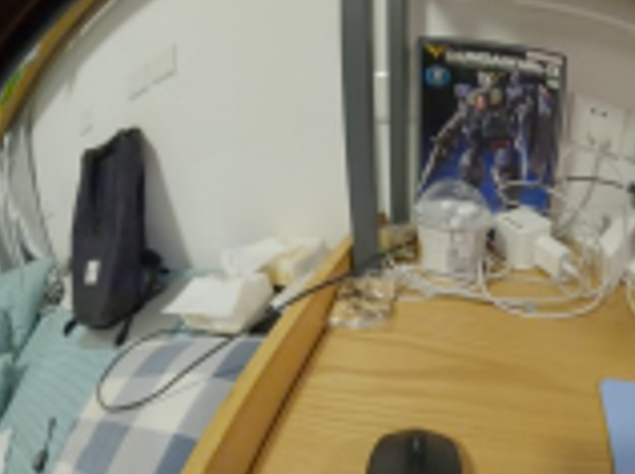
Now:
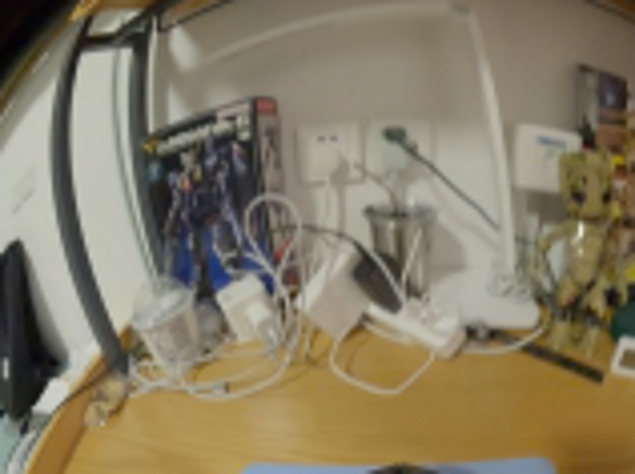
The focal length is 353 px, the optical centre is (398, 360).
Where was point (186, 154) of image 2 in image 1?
[486, 75]
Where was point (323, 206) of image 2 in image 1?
[587, 168]
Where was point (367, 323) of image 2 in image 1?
[626, 278]
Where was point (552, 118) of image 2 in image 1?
out of view
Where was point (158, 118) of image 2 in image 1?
[419, 26]
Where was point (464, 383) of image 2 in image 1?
out of view
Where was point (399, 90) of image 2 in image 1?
out of view
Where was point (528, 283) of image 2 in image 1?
out of view
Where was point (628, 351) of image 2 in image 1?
out of view
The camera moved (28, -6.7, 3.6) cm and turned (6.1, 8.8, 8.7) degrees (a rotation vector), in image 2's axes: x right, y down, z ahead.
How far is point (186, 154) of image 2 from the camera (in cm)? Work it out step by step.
Same point in image 1: (486, 75)
Lens distortion: too large to triangulate
Depth ≈ 33.3 cm
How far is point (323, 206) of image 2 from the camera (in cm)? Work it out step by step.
Same point in image 1: (587, 168)
Lens distortion: too large to triangulate
Depth ≈ 46.4 cm
